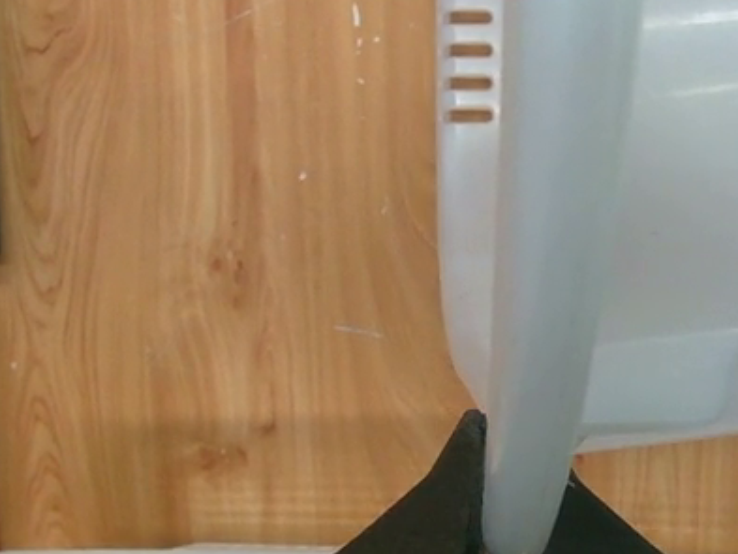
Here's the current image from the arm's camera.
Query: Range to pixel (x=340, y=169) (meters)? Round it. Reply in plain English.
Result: In camera coordinates, pixel (x=340, y=169) has a depth of 0.36 metres.
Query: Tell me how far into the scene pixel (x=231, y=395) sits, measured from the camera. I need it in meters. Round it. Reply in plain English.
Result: The depth of pixel (x=231, y=395) is 0.39 metres.
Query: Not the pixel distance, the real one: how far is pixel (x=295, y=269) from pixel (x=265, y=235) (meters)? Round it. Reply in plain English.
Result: The estimated distance from pixel (x=265, y=235) to pixel (x=295, y=269) is 0.02 metres.
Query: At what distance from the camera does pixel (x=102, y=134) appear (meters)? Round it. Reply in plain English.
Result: Pixel (x=102, y=134) appears at a camera distance of 0.40 metres.
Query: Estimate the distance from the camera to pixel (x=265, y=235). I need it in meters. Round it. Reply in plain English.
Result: From where the picture was taken, pixel (x=265, y=235) is about 0.37 metres away.
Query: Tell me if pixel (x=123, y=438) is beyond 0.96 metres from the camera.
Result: no
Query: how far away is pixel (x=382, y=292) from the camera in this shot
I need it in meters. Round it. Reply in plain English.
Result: Looking through the camera, pixel (x=382, y=292) is about 0.35 metres away.
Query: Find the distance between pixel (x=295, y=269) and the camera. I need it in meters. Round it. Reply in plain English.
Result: The depth at pixel (x=295, y=269) is 0.37 metres.
